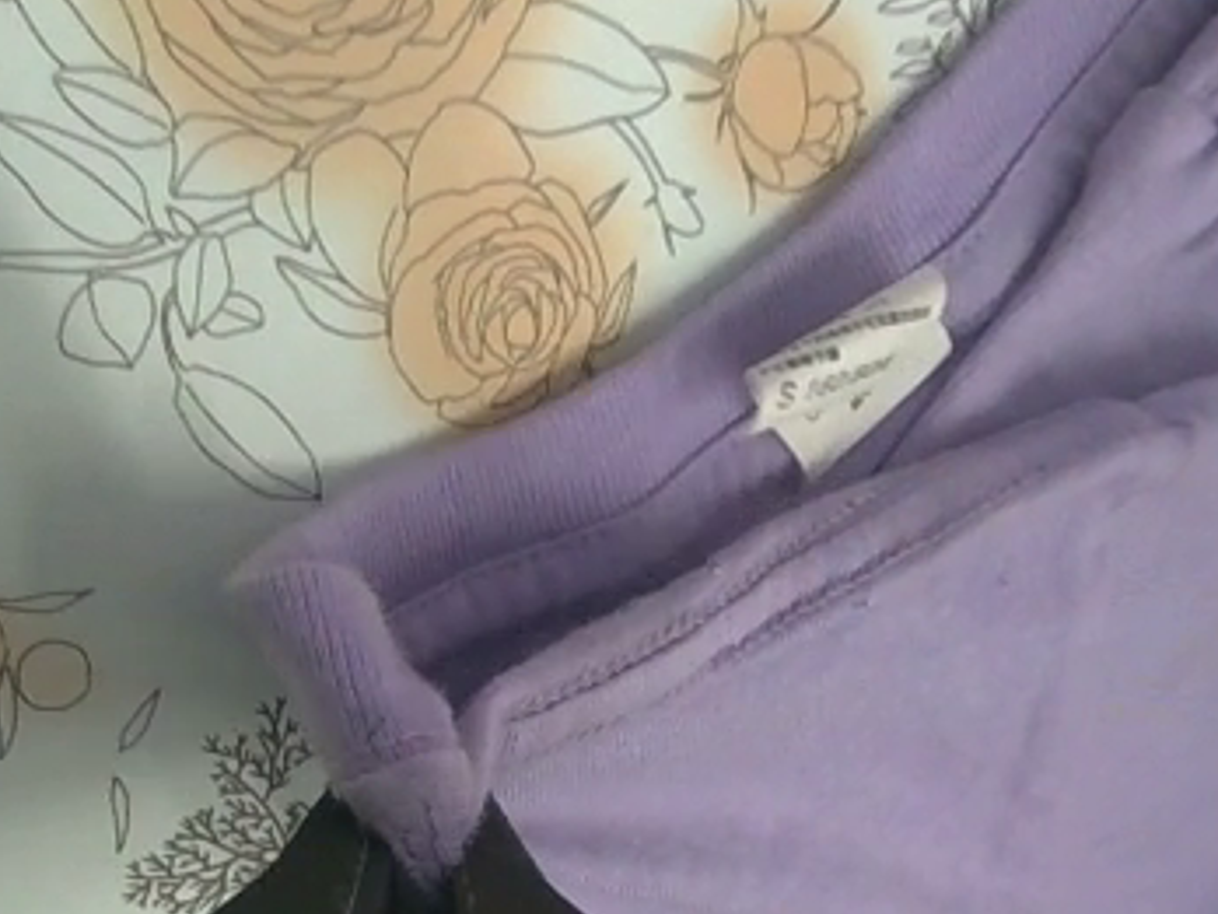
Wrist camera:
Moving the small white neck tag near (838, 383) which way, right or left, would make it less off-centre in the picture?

Left.

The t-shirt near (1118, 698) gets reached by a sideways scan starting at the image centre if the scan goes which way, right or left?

Right.

